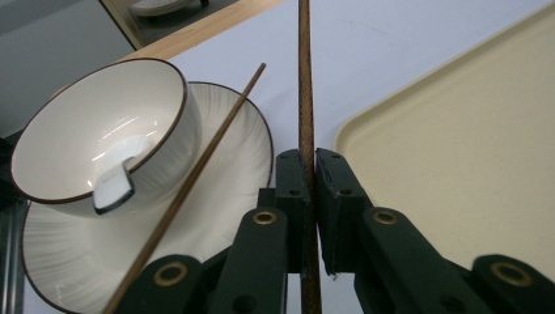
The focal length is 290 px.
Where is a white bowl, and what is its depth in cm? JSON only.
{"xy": [122, 117], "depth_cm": 22.2}
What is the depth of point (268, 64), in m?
0.287
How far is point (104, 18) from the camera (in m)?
1.102
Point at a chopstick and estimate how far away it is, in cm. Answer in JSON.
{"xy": [156, 234], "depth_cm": 19.4}
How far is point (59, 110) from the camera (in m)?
0.202
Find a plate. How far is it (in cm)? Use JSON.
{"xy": [80, 250], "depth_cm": 20.0}
